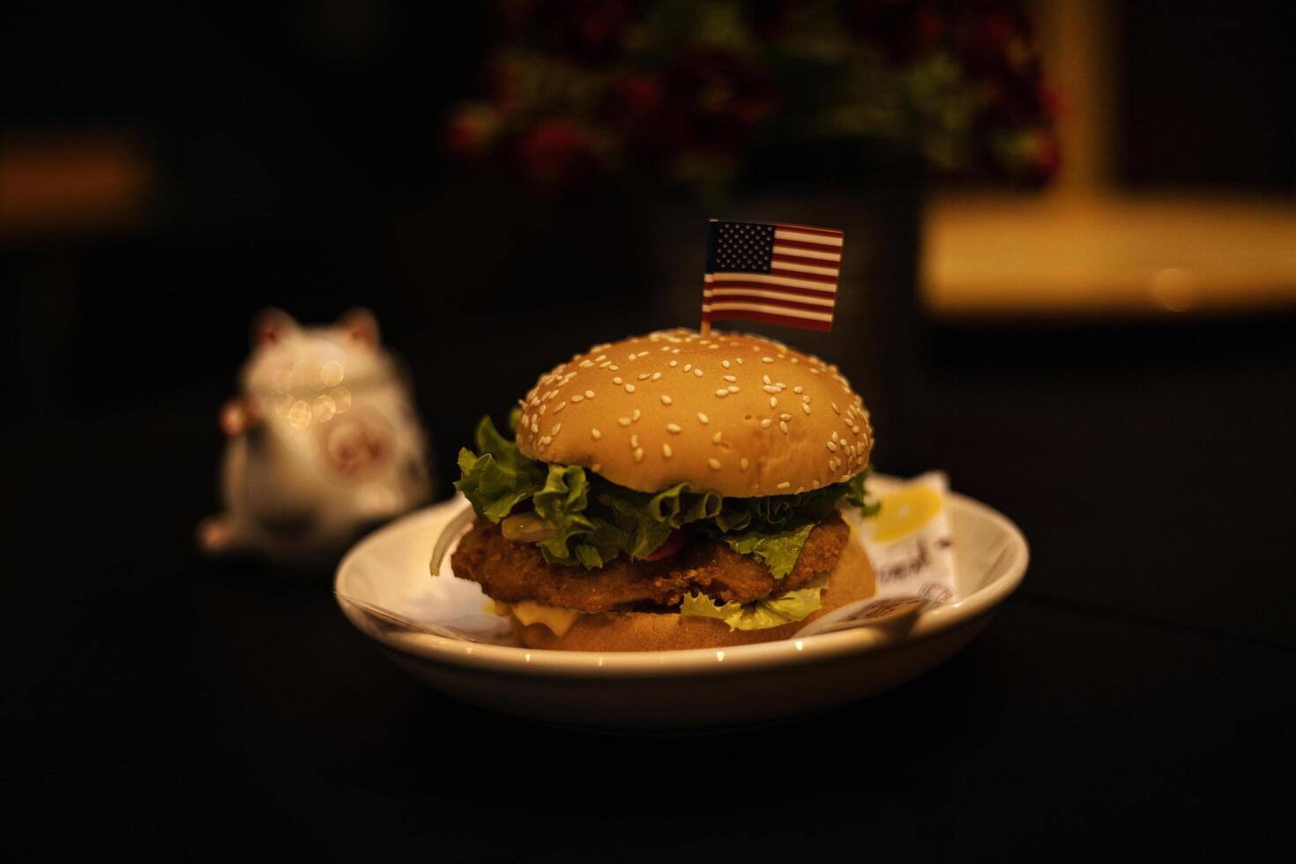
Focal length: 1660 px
Determine whether the fried chicken burger is wider than 300 mm. (Y/N) -> N
How far is the paper wrapper seen at (904,556) from where the picture was taken? -> 557 mm
Let me know the length of the white ceramic plate. -> 166 mm
